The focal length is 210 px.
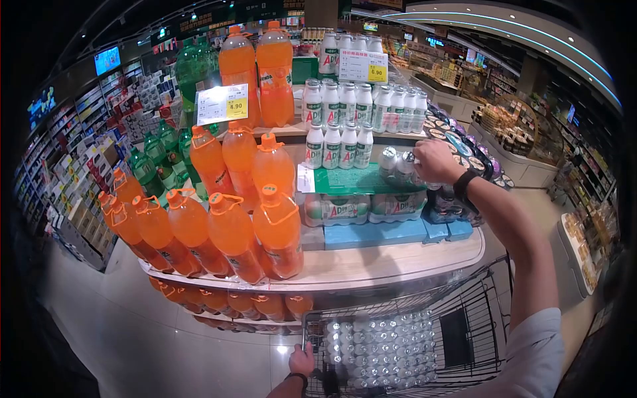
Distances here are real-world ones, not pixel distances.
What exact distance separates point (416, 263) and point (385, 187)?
0.278 metres

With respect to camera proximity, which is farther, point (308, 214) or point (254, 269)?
point (308, 214)

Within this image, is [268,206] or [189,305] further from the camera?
[189,305]

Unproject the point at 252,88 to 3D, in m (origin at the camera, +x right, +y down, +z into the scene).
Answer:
(-0.195, -0.306, 0.491)

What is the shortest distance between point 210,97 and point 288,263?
48.7 centimetres

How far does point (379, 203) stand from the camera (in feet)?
1.995

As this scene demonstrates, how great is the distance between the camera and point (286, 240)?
0.445m

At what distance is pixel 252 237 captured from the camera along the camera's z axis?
43.0 cm

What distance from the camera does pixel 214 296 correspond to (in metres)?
0.621

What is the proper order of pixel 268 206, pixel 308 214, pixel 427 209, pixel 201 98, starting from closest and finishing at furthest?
pixel 268 206, pixel 201 98, pixel 308 214, pixel 427 209

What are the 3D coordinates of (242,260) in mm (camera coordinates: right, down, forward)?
(-185, 144, 432)

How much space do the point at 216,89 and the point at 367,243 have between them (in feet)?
2.083

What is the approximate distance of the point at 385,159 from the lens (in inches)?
18.91

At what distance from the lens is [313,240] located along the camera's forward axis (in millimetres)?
615

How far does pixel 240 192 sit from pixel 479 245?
0.930 metres

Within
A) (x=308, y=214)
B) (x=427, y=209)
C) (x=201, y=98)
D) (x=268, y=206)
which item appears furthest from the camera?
(x=427, y=209)

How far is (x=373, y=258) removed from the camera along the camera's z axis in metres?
0.623

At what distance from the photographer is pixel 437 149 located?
1.202 feet

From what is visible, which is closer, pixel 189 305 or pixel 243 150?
pixel 243 150

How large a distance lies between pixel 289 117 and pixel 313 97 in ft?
0.377

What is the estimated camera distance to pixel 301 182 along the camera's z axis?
57.2 cm

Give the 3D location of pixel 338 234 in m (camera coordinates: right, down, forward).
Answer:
(0.049, 0.115, 0.629)

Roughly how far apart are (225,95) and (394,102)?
47.7 centimetres
